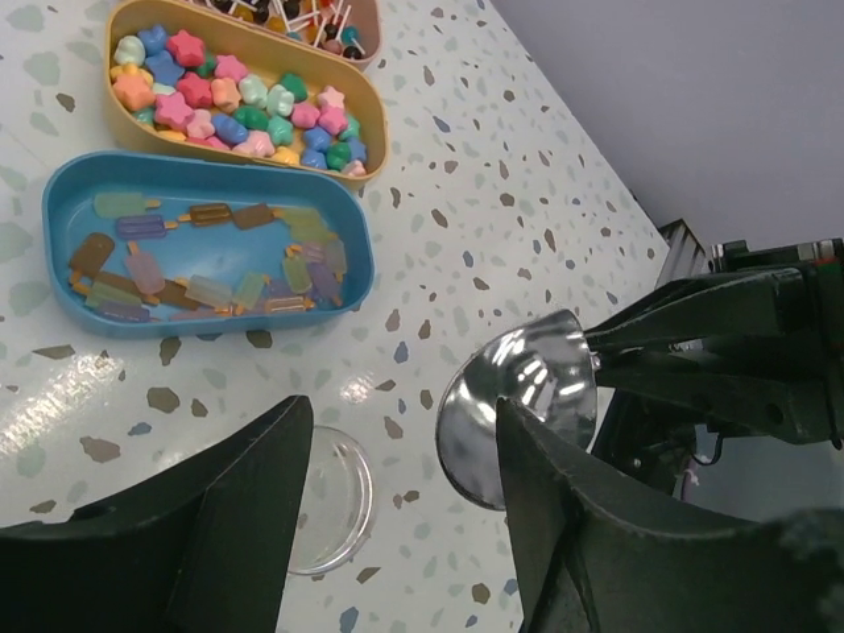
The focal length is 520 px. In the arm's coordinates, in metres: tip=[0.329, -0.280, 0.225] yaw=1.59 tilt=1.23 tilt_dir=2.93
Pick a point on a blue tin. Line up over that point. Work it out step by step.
Blue tin: pixel (53, 198)
Spot straight below the gripper: (226, 449)
Offset right in the picture ≈ -0.113 m
Offset up in the picture ≈ 0.123 m
Picture right, in the arm's axes = (cos(yaw), sin(yaw)) = (cos(1.59), sin(1.59)) = (-0.019, 1.000)
Picture up, in the arm's axes = (-sin(yaw), cos(yaw)) = (-1.000, -0.019)
Move = offset right × picture right + offset up × picture up = -0.113 × (-0.019, 1.000) + 0.123 × (-1.000, -0.019) = (-0.121, -0.115) m
Target = tip + move = (0.329, -0.280) + (-0.121, -0.115) = (0.208, -0.395) m
Length of the move = √((-0.121)² + (-0.115)²) = 0.167 m
Lined up to begin with (within 0.02 m)? 0.167 ≥ 0.02, so no
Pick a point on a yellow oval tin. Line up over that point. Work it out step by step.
Yellow oval tin: pixel (377, 125)
Spot straight below the gripper: (226, 449)
Offset right in the picture ≈ 0.077 m
Offset up in the picture ≈ 0.252 m
Picture right, in the arm's axes = (cos(yaw), sin(yaw)) = (cos(1.59), sin(1.59)) = (-0.019, 1.000)
Picture up, in the arm's axes = (-sin(yaw), cos(yaw)) = (-1.000, -0.019)
Move = offset right × picture right + offset up × picture up = 0.077 × (-0.019, 1.000) + 0.252 × (-1.000, -0.019) = (-0.253, 0.072) m
Target = tip + move = (0.329, -0.280) + (-0.253, 0.072) = (0.076, -0.208) m
Length of the move = √((-0.253)² + 0.072²) = 0.263 m
Lined up to begin with (within 0.02 m)? 0.263 ≥ 0.02, so no
